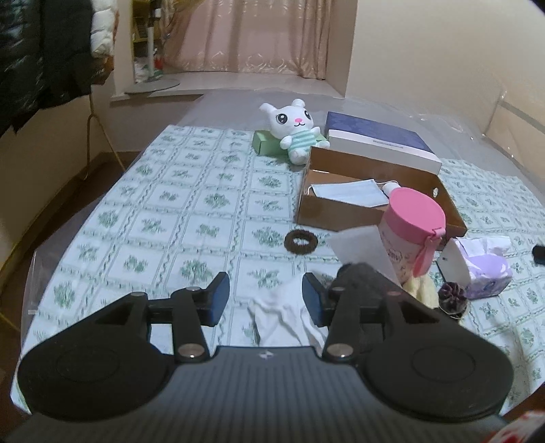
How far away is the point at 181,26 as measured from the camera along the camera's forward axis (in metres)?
1.601

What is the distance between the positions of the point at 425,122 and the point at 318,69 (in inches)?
41.21

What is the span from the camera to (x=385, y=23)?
100.8cm

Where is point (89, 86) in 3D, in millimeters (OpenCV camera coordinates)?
(-650, -476, 676)

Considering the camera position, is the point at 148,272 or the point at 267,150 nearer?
the point at 148,272

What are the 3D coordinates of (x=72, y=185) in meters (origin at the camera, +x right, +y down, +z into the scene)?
(-1.228, -0.194, 1.264)

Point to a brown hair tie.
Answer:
[300,241]

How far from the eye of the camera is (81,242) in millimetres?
357

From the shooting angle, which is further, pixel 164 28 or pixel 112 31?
pixel 164 28

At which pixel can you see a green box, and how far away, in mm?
[267, 145], 636 mm

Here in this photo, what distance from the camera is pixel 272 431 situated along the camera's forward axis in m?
0.035

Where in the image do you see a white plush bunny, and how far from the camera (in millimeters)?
[293, 128], 585 millimeters

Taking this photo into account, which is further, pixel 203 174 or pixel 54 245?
pixel 203 174

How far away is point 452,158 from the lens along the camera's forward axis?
789 millimetres

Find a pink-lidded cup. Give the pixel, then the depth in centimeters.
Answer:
[414, 227], 27.3 centimeters

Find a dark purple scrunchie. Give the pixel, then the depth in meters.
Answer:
[451,296], 0.292 meters

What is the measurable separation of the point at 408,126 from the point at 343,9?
36.54 inches

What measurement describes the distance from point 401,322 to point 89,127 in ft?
5.610

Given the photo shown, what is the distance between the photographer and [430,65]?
3.667 ft

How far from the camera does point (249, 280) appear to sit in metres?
0.350

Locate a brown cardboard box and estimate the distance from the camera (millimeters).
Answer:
[354, 213], 407 millimeters

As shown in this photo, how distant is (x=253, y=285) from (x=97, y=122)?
1.545 m

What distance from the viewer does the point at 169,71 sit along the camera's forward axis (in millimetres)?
1860
